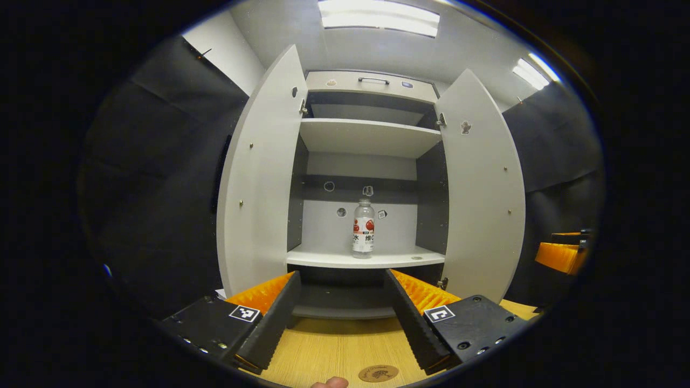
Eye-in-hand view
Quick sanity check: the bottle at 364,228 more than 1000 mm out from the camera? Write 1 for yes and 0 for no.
0
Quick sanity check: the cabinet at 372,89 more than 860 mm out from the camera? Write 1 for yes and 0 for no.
0
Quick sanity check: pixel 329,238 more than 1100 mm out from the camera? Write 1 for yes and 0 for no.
0
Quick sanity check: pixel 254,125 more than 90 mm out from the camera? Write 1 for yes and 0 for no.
1
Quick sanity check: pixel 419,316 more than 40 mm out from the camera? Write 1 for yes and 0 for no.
1
